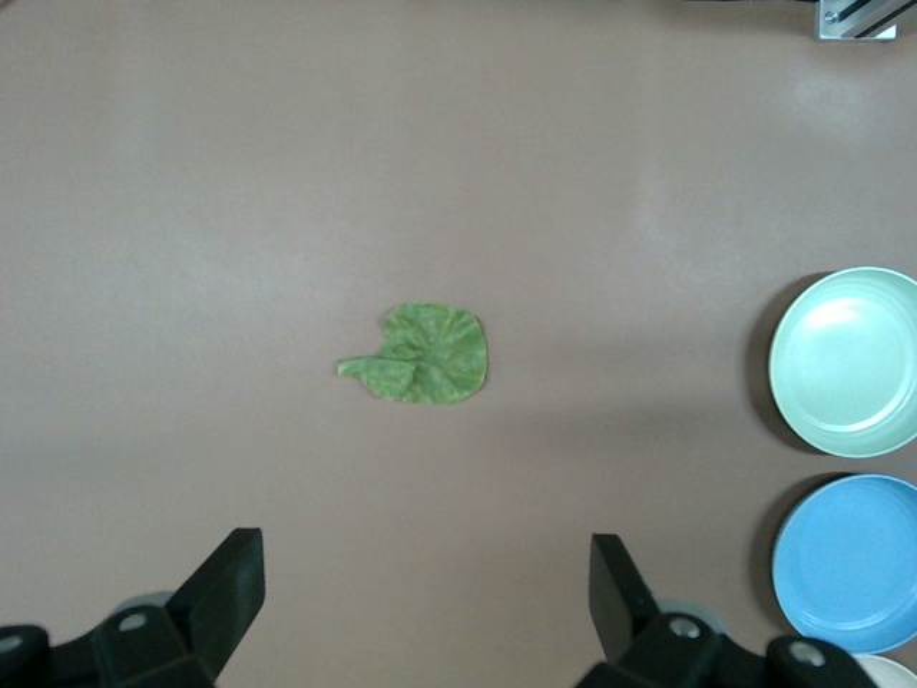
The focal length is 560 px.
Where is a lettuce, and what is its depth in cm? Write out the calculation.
Location: (427, 356)
Opposite edges: (410, 402), (416, 305)
Size in pixels = sqrt((416 - 410)^2 + (402 - 305)^2) = 97 px
Actual size ≈ 9.9 cm
Depth = focal length * actual size / size in pixels = 560 * 9.9 / 97 = 57.2 cm
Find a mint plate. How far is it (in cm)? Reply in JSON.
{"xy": [850, 361], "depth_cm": 58.5}
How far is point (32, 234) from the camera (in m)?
0.540
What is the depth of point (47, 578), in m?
0.557
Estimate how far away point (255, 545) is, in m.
0.146
